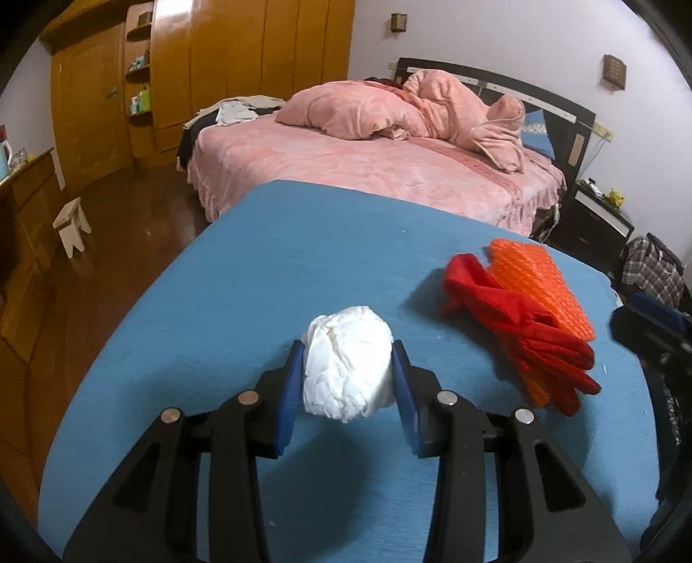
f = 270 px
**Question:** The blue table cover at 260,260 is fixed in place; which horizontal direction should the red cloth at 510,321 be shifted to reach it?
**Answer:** left

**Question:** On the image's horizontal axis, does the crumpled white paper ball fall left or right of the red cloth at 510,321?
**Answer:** left

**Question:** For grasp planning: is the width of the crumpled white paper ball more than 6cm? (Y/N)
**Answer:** N

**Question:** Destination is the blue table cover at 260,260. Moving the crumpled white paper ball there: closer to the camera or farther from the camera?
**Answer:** farther

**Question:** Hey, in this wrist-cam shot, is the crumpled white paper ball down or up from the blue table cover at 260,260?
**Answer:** down

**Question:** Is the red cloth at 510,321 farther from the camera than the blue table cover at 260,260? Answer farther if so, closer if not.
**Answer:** closer

